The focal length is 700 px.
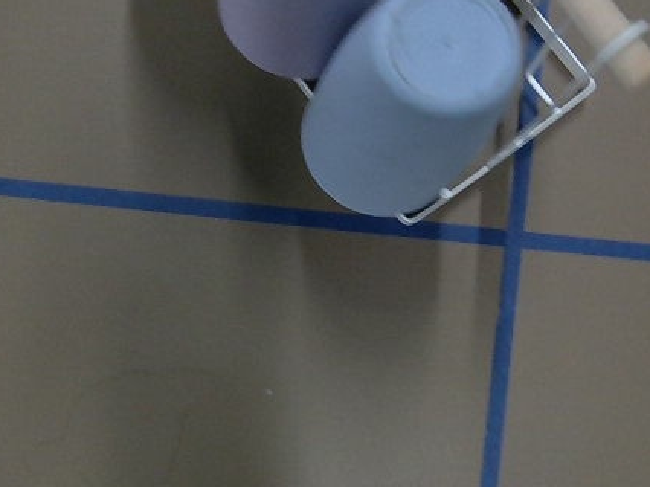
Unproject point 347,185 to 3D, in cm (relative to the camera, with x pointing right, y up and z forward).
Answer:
(0.9, 2.4, 28.6)

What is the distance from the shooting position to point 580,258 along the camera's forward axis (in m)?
0.382

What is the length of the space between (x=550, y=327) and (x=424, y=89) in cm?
19.8

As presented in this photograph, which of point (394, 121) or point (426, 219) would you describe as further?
point (426, 219)

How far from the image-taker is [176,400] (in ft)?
1.252

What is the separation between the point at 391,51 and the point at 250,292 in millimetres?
186

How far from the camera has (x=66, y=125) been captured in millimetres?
393

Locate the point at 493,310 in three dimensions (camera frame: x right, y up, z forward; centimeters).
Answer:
(9.3, -3.7, 38.1)

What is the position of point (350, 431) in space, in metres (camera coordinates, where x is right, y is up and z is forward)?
(0.014, -0.101, 0.378)

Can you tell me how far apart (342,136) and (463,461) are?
0.671 feet

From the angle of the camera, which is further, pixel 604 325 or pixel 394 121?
pixel 604 325

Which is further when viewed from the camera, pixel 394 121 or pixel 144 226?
pixel 144 226

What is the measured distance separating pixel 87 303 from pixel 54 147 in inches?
3.39

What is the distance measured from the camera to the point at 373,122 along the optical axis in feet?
0.819

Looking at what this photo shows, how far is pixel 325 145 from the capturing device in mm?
278

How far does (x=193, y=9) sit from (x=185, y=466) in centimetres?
24.8

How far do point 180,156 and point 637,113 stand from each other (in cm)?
25.5

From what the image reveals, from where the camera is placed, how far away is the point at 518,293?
0.381 metres

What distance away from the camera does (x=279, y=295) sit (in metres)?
0.384

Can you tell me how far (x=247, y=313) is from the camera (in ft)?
1.259

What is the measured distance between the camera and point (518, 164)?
386 mm
